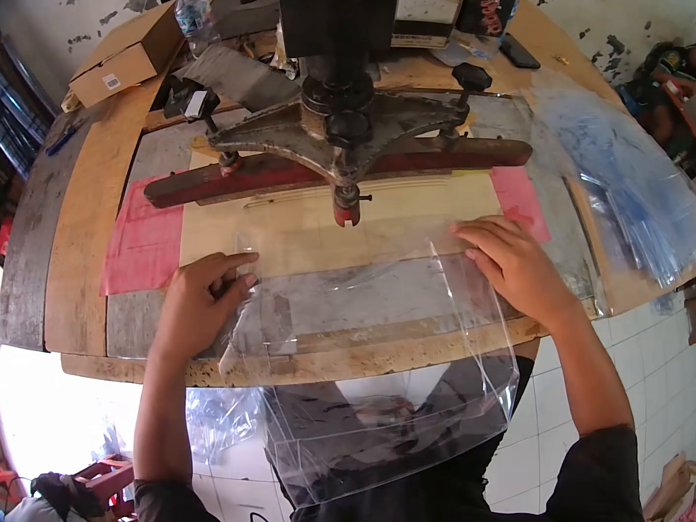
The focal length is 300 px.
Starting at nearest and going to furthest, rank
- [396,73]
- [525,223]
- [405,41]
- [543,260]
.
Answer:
[543,260], [525,223], [405,41], [396,73]

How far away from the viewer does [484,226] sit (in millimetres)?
321

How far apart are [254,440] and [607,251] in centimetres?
129.2

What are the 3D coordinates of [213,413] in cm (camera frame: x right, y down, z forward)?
(-56.7, 61.8, 103.5)

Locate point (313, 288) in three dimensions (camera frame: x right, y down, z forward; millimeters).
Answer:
(-40, 32, 347)

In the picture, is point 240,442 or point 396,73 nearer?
point 396,73

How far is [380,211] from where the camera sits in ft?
1.24

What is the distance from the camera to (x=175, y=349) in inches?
10.54

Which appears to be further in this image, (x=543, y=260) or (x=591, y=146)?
(x=591, y=146)

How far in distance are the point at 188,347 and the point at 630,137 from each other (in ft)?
3.00

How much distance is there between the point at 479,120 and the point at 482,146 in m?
0.17

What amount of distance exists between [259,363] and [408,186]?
0.962ft

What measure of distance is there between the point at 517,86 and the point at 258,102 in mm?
514

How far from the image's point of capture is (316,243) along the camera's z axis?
0.36 meters

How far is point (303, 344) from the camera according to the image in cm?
32.6

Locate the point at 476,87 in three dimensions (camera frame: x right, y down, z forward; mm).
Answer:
(103, -144, 202)

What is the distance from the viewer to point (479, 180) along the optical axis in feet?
1.29

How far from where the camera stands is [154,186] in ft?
0.98

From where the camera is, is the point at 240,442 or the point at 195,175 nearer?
the point at 195,175

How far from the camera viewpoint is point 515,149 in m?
0.32

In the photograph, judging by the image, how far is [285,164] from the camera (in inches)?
12.42

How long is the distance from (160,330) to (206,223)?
0.16m

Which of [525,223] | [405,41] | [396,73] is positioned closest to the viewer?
[525,223]
